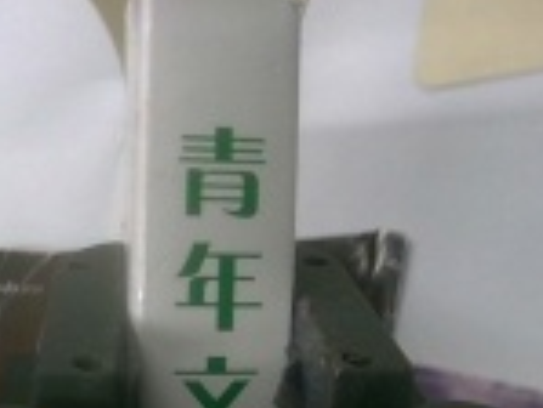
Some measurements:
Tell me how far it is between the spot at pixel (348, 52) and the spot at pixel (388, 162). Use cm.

Roughly 6.0 centimeters.

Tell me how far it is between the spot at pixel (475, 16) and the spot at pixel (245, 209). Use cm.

Roughly 24.1 centimeters.

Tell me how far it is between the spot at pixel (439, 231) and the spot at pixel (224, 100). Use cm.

Roughly 18.8 centimeters.

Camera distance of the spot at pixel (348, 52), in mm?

Roughly 334 millimeters.

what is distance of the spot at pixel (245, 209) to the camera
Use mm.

Roughly 93 millimeters.

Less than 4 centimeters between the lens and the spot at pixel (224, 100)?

No.

